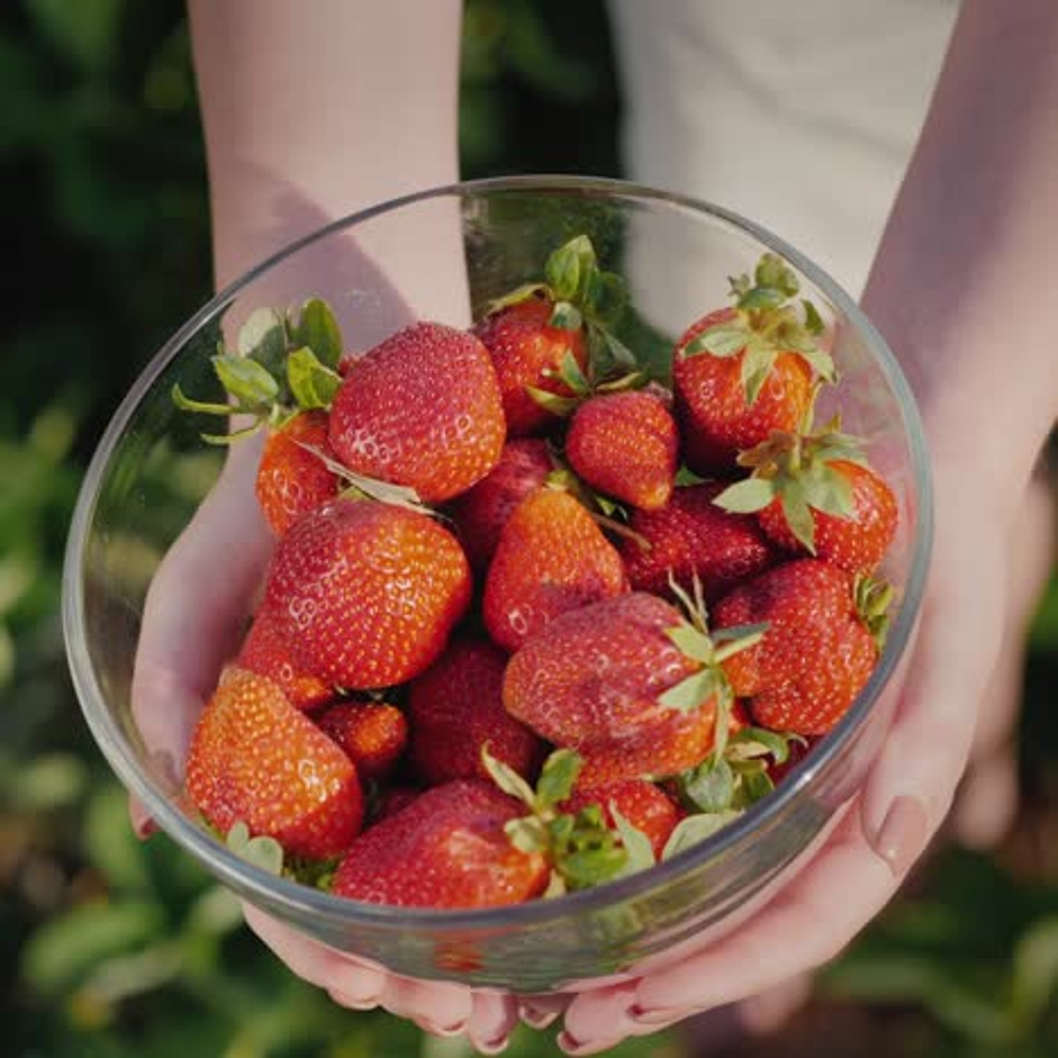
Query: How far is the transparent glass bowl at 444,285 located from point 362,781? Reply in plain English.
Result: A string stretched from the transparent glass bowl at 444,285 to point 362,781 would measure 0.134m.
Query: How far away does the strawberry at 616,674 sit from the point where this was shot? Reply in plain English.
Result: From where the picture was taken, the strawberry at 616,674 is about 0.484m away.
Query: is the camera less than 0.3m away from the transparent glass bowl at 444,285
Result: no
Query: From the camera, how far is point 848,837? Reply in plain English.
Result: Measured from the camera, point 848,837 is 0.557m away.
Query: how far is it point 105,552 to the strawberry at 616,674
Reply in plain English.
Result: A string stretched from point 105,552 to the strawberry at 616,674 would measure 0.140m.
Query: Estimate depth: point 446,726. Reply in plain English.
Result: In camera coordinates, point 446,726 has a depth of 0.513m.
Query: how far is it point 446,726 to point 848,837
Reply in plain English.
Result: Point 446,726 and point 848,837 sit about 0.106m from each other.
